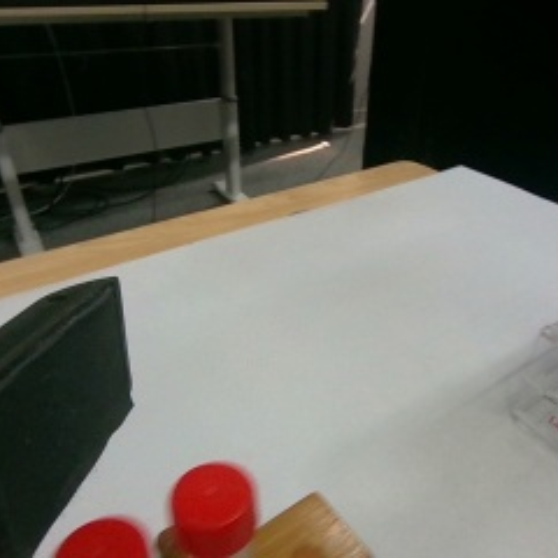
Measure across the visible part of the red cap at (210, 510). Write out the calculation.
True size: about 1.9 cm
Endpoints: (173, 510), (254, 510)
Apparent size = 254 - 173 = 81 px
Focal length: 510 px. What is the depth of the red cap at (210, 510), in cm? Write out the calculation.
Distance = focal length * true size / apparent size = 510 * 1.9 / 81 = 12.0 cm
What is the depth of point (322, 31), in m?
2.417
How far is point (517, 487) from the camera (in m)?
0.278
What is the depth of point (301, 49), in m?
2.394
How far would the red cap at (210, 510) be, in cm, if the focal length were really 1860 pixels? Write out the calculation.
Distance = focal length * true size / apparent size = 1860 * 1.9 / 81 = 43.6 cm
